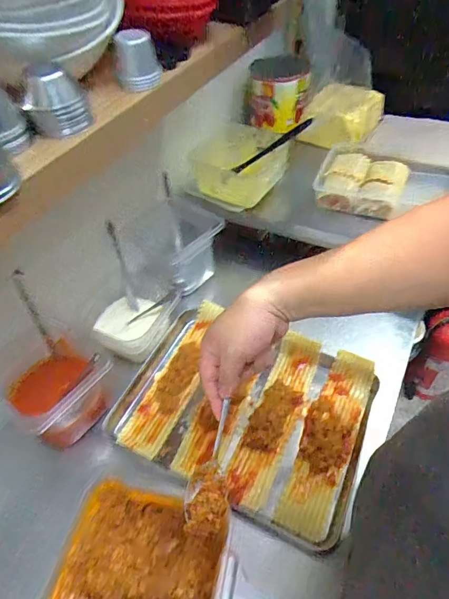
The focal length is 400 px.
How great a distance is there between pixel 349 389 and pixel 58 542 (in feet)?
1.792

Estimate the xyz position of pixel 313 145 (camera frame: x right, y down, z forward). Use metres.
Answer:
(0.215, -0.372, 0.977)

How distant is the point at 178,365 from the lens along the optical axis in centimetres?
75.4

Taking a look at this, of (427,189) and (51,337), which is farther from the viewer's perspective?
(427,189)

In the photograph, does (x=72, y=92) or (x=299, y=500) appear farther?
(x=299, y=500)

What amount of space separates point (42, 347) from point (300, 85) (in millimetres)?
796

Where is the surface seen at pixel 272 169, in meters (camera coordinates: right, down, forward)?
(0.097, -0.264, 0.820)

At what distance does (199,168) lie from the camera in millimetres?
832

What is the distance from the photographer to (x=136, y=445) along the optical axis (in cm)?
65.8

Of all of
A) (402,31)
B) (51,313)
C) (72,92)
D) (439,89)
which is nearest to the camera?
(72,92)

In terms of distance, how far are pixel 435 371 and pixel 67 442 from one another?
1175 millimetres

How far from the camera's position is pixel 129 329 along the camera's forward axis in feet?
2.490

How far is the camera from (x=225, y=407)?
1.484ft

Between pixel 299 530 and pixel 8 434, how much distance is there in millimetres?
482

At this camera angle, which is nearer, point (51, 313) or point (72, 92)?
point (72, 92)

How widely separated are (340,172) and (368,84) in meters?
0.322

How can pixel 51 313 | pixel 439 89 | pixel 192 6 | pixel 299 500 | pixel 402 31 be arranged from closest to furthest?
pixel 192 6, pixel 299 500, pixel 51 313, pixel 402 31, pixel 439 89

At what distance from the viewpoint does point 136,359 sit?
0.767 m

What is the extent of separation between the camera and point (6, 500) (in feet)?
2.126

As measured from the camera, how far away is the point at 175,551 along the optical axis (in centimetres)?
46.1

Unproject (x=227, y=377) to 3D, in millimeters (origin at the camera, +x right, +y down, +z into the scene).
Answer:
(4, 86, 446)

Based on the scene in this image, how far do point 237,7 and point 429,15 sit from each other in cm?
33.9

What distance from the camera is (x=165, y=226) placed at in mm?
852
